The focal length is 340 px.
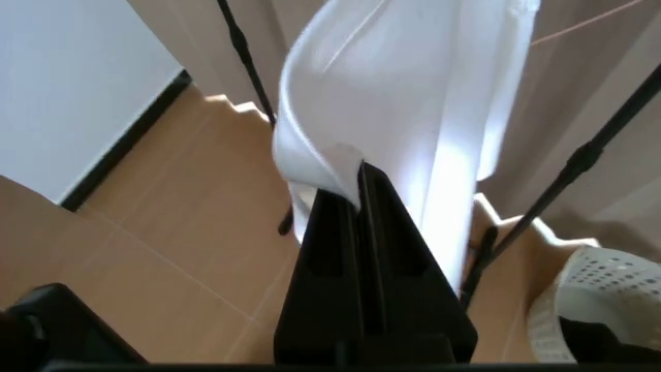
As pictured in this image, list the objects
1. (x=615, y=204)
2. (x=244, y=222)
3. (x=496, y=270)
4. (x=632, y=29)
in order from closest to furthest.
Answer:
(x=632, y=29) → (x=615, y=204) → (x=496, y=270) → (x=244, y=222)

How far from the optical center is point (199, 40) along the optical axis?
1.43 metres

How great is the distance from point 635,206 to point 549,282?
0.41 m

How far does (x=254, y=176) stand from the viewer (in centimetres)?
162.7

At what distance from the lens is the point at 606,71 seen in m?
0.64

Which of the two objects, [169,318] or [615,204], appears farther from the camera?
[169,318]

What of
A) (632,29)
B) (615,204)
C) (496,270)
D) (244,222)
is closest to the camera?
(632,29)

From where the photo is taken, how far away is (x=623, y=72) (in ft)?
2.04

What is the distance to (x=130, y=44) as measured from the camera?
1573 mm

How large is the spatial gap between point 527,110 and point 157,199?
1594 mm

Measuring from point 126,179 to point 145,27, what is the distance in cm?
76.1

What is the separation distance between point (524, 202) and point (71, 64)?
1.87 meters

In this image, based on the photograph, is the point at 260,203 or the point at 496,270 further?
the point at 260,203

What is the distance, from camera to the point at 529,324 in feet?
3.62

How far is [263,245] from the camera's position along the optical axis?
4.757ft

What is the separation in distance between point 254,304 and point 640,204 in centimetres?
130.7

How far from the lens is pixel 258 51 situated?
1.27 metres

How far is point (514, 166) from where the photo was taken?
1.06 meters

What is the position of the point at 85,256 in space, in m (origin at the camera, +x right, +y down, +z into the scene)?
(-1.146, 0.333, 1.557)

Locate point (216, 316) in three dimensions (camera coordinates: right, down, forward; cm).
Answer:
(-45.5, 52.8, 134.7)

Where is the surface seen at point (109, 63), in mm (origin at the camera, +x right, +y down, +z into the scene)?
(-1012, -565, 1532)

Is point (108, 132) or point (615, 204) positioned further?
point (108, 132)

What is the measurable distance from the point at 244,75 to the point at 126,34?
1.956 feet
